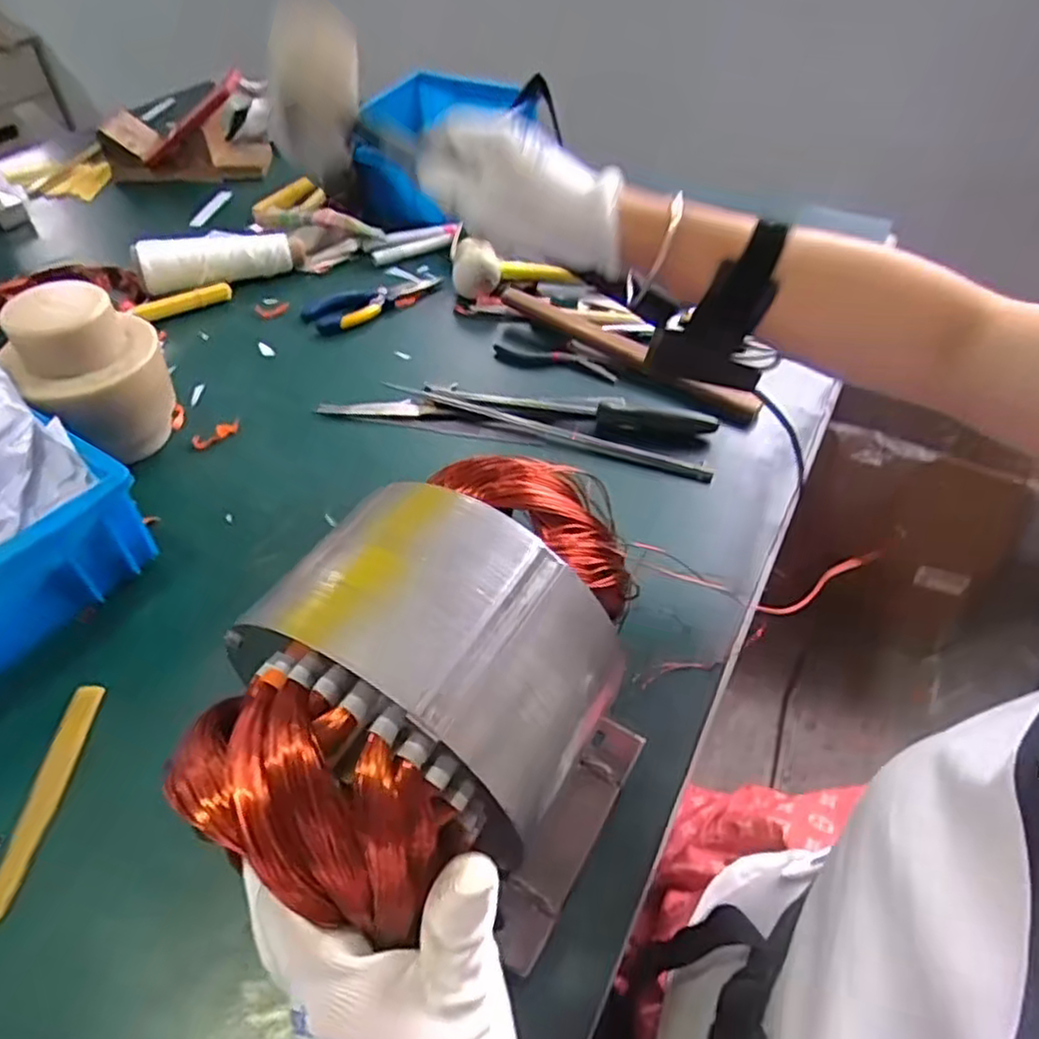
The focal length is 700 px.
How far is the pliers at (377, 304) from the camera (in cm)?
74.8
